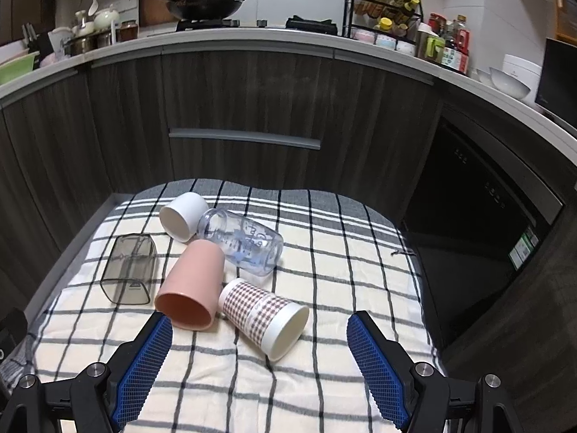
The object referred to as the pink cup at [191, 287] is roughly 12.2 cm long.
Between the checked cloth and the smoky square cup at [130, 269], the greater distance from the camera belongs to the smoky square cup.
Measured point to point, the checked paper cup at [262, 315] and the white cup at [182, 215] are 20.7 cm apart.
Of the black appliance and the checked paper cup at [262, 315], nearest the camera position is the checked paper cup.
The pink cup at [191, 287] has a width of 6.7 cm.
